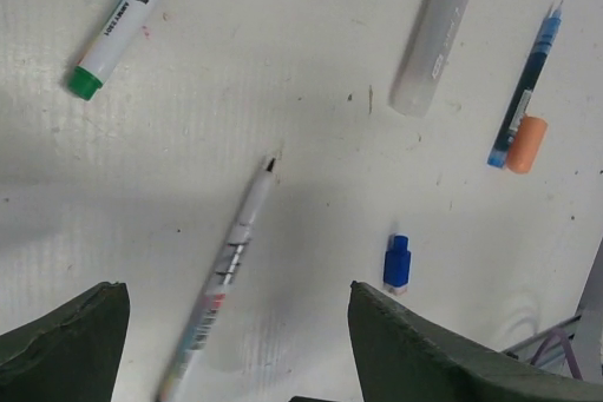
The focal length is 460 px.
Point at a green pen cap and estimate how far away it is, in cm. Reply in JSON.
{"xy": [84, 84], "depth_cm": 15.6}
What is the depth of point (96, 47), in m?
0.15
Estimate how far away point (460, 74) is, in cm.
29.1
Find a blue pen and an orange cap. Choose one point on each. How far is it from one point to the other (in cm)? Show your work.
Blue pen: pixel (498, 157), depth ≈ 34.2 cm
Orange cap: pixel (532, 131), depth ≈ 33.9 cm
Gap across the image ≈ 3.1 cm
Depth gap = 34.2 - 33.9 = 0.3 cm
Total distance = sqrt(gap across the image^2 + depth gap^2) = sqrt(3.1^2 + 0.3^2) = 3.1 cm
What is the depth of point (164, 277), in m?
0.21
